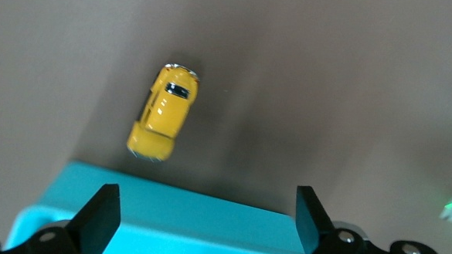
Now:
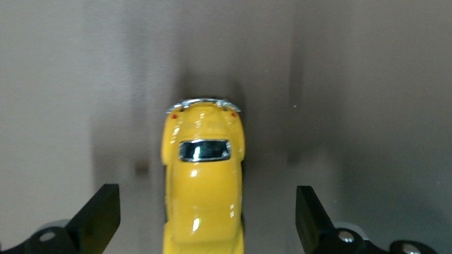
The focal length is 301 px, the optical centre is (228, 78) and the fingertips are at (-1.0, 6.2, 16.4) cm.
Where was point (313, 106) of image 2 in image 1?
[234, 93]
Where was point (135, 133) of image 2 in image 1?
[144, 66]
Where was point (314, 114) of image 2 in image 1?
[232, 98]
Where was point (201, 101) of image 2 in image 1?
[182, 67]
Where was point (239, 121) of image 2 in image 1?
[197, 85]
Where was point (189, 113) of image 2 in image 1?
[174, 71]
